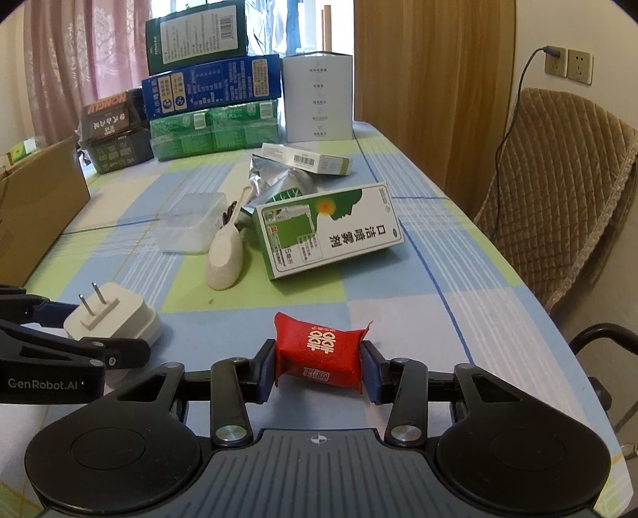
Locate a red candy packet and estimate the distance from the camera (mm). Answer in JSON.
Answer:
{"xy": [319, 355], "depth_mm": 127}

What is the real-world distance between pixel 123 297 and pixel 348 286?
0.551 feet

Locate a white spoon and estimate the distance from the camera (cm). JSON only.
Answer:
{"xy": [225, 255], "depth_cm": 23.5}

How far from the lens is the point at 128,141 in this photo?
0.48 metres

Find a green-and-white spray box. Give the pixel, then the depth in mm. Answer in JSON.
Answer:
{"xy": [327, 229], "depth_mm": 225}

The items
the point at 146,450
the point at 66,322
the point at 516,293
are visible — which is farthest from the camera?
the point at 516,293

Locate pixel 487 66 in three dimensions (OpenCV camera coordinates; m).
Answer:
(0.484, -0.593, 0.583)

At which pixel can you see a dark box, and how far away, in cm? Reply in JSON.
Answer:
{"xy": [111, 132], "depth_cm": 45.5}

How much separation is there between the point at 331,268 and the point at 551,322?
19.4 cm

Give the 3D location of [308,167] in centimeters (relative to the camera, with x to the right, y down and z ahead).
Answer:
(-1.0, -13.6, 36.0)

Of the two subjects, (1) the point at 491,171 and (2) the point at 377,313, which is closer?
(2) the point at 377,313

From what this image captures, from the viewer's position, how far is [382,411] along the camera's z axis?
0.15 metres

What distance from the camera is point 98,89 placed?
1044 mm

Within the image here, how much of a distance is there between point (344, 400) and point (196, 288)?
0.15 meters

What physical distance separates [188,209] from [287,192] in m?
0.14

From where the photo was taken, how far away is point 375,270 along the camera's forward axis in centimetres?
24.4

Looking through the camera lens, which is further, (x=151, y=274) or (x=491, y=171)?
(x=491, y=171)

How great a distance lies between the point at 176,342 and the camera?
189 mm

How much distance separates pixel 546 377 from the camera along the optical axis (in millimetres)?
149

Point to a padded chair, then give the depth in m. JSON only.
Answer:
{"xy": [566, 191], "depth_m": 0.470}

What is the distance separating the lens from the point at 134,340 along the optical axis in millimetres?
152

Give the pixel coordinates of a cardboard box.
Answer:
[36, 207]

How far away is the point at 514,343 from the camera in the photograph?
0.17 meters
